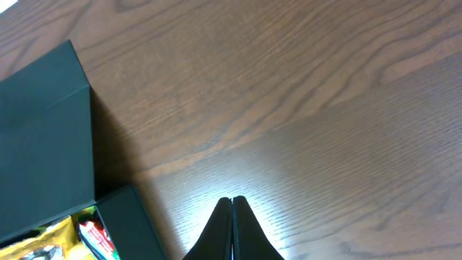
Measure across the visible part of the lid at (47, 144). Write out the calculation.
Real size ≈ 25.9 cm
Endpoints: (47, 53), (47, 222)
Size in the image = 222 − 53 = 169 px
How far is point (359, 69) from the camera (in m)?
0.29
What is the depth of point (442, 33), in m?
0.27
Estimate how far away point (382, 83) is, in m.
0.29
